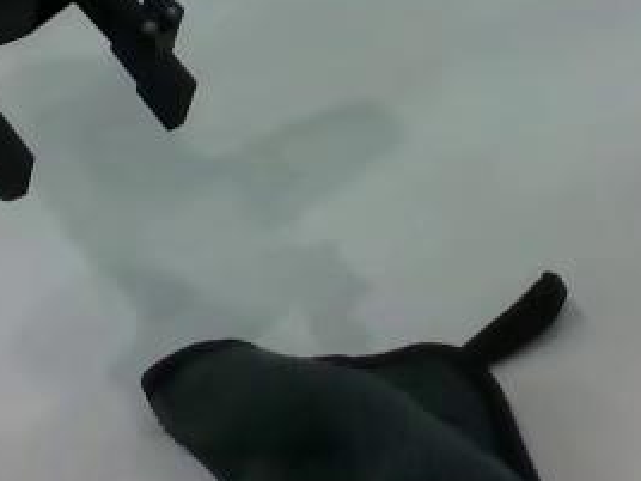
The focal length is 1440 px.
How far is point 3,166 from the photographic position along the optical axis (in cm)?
41.8

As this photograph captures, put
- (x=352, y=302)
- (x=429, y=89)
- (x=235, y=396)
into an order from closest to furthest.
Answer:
(x=235, y=396)
(x=352, y=302)
(x=429, y=89)

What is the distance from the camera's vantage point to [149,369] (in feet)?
1.562

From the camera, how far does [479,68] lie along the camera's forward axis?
2.002 ft

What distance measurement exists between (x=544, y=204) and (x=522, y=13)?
0.484ft

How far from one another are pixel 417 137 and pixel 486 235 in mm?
78

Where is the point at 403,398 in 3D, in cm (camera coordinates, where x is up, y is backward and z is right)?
(-4.4, -40.7, 2.3)

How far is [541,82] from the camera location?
0.589 metres

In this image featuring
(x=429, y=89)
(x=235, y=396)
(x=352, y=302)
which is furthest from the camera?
(x=429, y=89)

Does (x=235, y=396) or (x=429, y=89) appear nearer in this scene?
(x=235, y=396)

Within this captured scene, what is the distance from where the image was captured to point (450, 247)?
20.30 inches

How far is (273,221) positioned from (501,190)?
89 millimetres

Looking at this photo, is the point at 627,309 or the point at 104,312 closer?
the point at 627,309

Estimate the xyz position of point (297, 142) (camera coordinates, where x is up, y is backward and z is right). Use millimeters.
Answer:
(41, -600, -9)

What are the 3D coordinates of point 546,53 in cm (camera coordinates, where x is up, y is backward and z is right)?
(7.9, -60.8, 9.5)

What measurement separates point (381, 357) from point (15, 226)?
208 millimetres

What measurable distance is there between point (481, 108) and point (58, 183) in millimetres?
185

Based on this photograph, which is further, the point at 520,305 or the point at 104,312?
the point at 104,312

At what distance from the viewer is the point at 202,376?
45.1 cm

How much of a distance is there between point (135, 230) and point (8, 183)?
15.9 cm

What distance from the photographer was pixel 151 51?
1.482ft

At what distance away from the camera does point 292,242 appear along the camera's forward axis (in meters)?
0.544

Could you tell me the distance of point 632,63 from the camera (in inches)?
22.99
